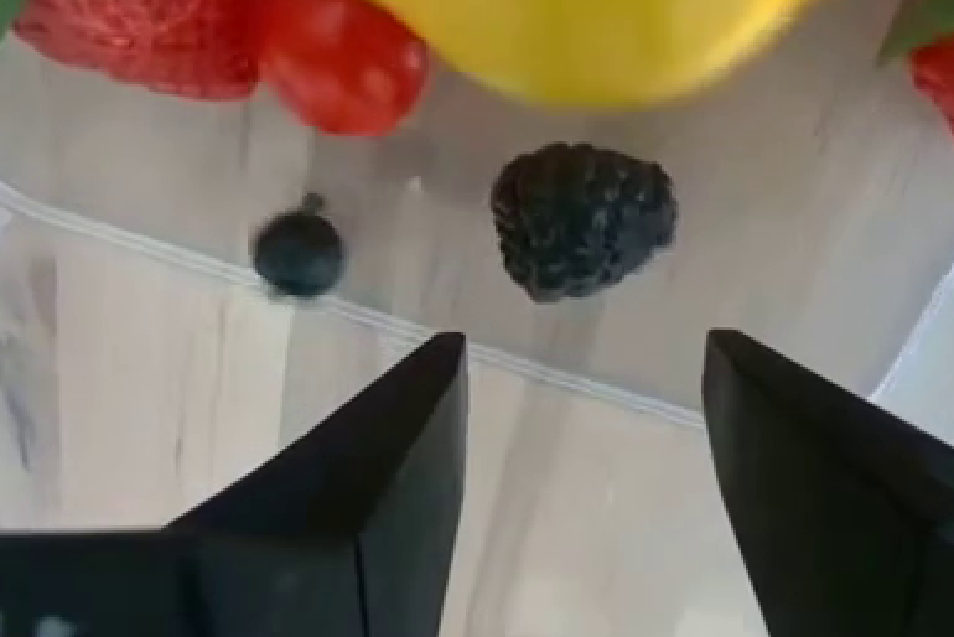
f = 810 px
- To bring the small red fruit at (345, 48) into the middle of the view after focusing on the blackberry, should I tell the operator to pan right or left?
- Left
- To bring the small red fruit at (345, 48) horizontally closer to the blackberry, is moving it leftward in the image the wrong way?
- Yes
